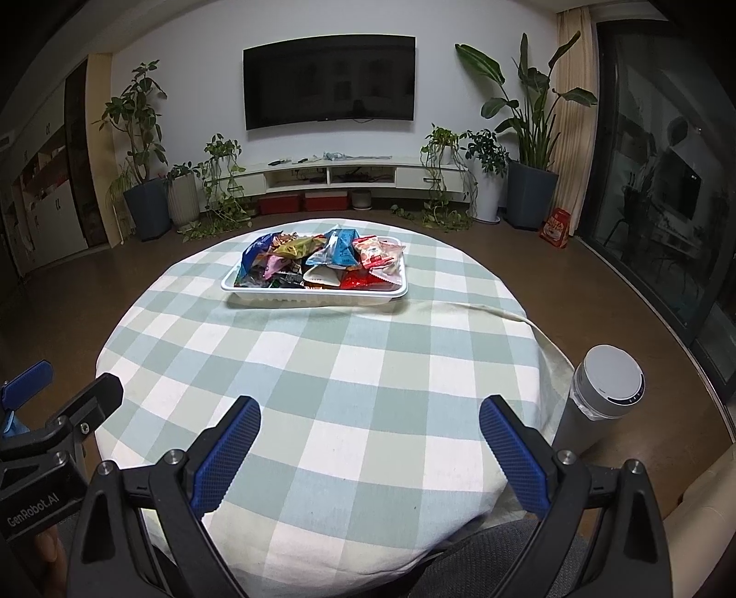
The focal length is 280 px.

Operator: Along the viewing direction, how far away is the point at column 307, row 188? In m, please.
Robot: Around 1.90 m.
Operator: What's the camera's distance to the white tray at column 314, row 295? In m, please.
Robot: Around 0.37 m.
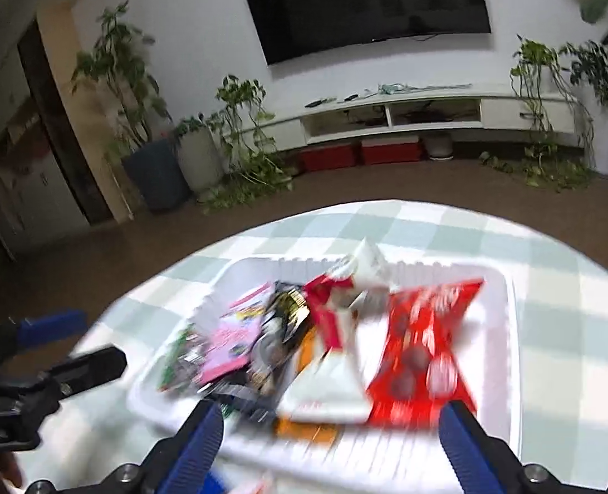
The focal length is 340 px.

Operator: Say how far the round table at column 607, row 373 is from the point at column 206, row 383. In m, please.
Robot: Around 0.29 m.
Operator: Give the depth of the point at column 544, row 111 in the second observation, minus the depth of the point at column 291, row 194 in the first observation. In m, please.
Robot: -0.69 m.
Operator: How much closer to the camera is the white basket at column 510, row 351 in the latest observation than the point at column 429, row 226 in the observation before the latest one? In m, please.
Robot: 1.66 m.
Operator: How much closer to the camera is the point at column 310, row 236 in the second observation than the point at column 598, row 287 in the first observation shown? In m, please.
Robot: 0.94 m.
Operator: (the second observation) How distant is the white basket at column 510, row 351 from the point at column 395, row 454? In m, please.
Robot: Around 0.10 m.
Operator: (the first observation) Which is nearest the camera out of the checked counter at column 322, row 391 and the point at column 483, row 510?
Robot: The point at column 483, row 510.
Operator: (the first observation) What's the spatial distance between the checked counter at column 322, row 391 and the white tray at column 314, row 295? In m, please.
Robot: Around 0.14 m.
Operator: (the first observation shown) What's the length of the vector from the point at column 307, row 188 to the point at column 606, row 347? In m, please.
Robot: Around 2.03 m.
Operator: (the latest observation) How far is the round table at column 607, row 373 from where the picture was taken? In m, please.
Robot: Around 0.15 m.
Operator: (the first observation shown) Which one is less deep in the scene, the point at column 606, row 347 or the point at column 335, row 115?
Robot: The point at column 606, row 347.
